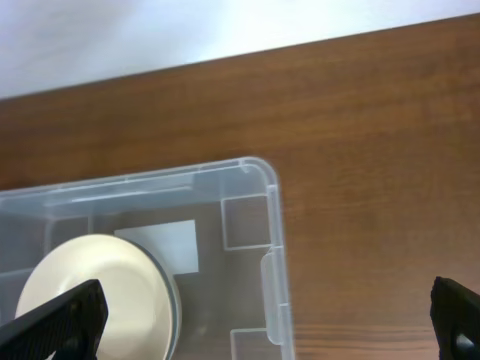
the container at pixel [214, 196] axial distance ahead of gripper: 0.31 m.
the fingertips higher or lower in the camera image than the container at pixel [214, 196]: Lower.
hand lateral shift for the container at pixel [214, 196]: Left 0.06 m.
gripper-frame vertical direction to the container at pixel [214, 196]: Down.
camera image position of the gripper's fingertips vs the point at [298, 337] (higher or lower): Higher.
